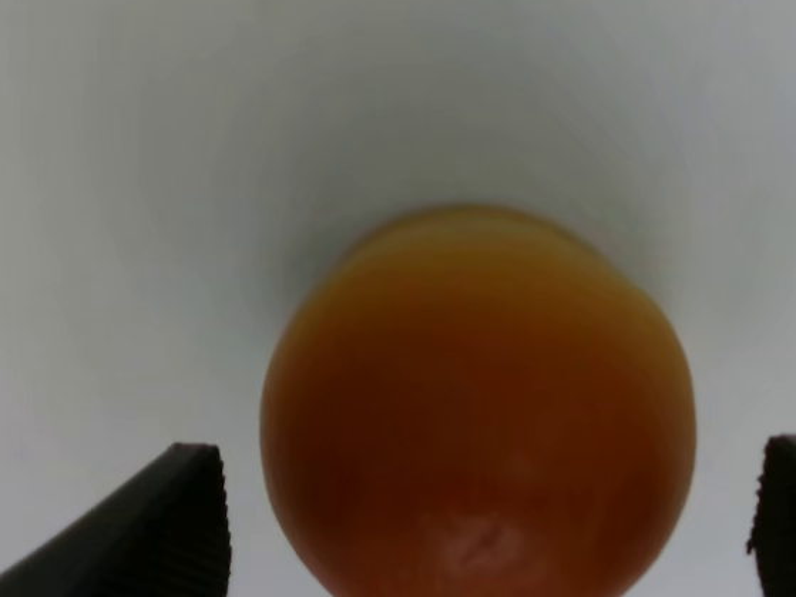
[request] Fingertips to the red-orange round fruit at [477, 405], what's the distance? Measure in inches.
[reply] 0.6 inches
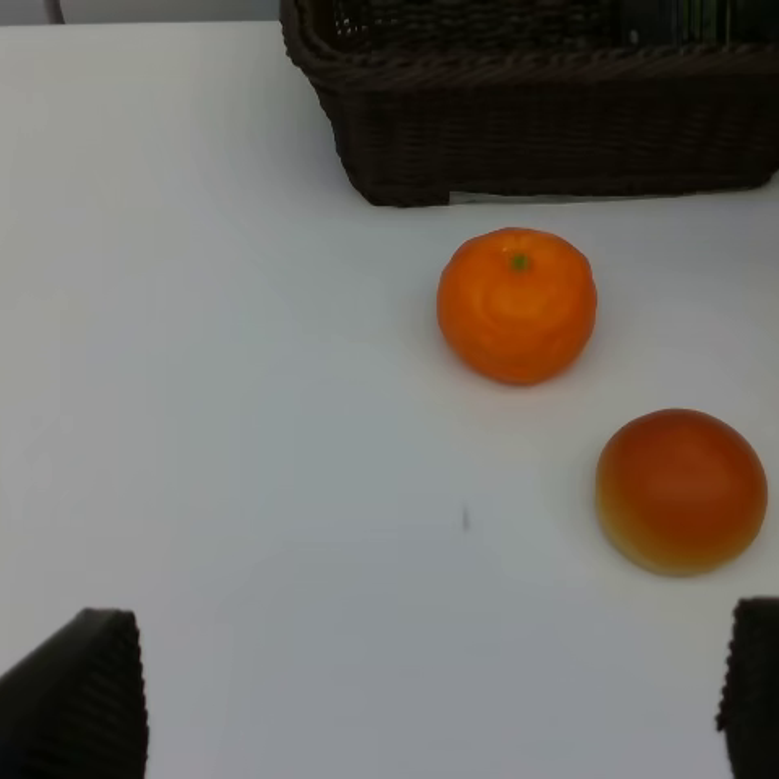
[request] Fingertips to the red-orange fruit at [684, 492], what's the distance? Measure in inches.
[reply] 9.9 inches
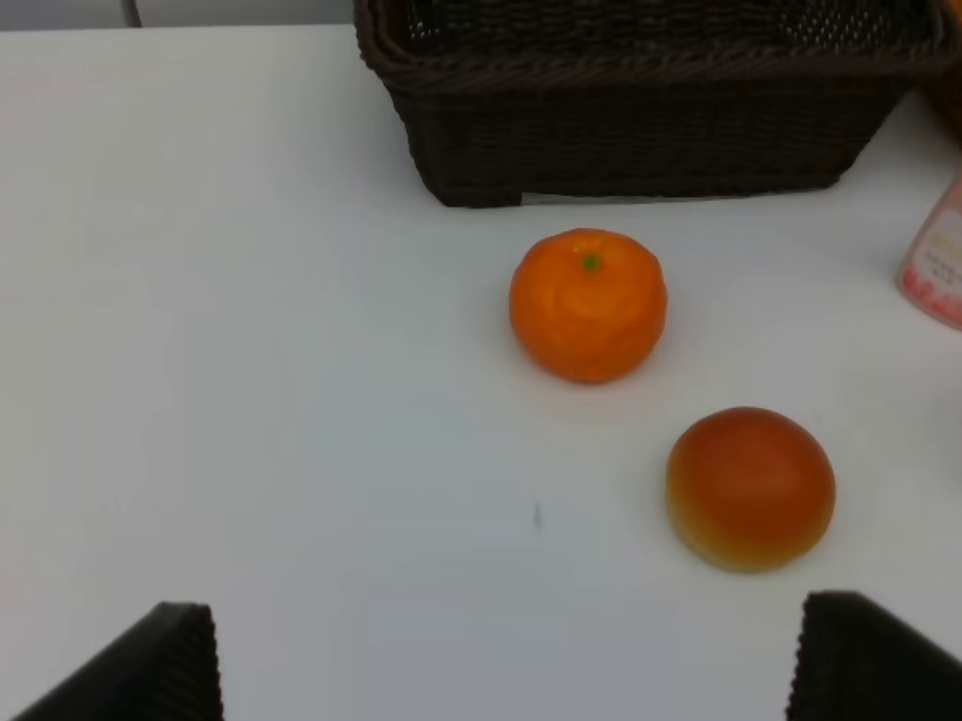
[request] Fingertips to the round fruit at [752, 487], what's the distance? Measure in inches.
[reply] 9.9 inches
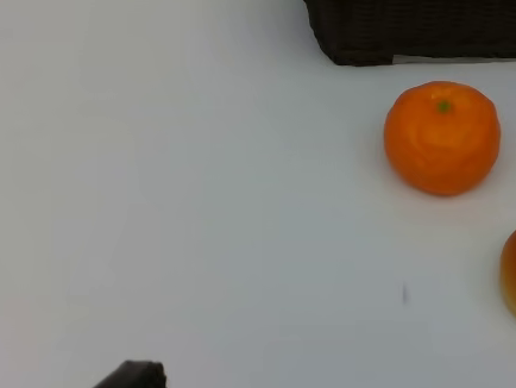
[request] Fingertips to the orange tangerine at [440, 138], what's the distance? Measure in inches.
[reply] 11.8 inches
